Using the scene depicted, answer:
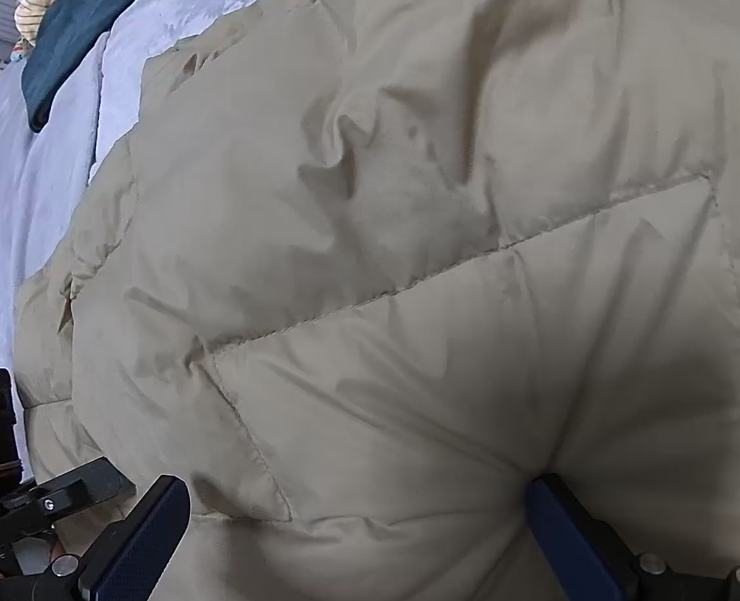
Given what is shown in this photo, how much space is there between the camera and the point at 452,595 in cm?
9.4

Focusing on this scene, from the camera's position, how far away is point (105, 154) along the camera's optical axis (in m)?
0.299

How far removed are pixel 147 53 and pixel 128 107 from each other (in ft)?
0.213

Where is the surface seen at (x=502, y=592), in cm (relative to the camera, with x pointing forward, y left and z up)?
(9.3, -4.3, -8.8)

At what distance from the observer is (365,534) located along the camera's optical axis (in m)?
0.099

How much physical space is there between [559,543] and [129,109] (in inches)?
16.33

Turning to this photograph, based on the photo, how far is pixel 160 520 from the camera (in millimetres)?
85

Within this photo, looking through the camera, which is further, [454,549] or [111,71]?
[111,71]

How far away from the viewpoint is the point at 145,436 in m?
0.131

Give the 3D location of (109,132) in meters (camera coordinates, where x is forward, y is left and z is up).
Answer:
(0.301, 0.244, 0.174)

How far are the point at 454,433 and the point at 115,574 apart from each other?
88mm

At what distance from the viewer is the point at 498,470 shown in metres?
0.094

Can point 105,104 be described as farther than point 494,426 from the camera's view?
Yes

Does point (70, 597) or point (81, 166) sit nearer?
point (70, 597)

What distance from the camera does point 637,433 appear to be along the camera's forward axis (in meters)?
0.081

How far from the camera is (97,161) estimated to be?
30.2 cm

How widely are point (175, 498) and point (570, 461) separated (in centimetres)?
11.4

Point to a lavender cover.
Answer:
[10, 195]

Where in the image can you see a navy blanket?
[107,0]
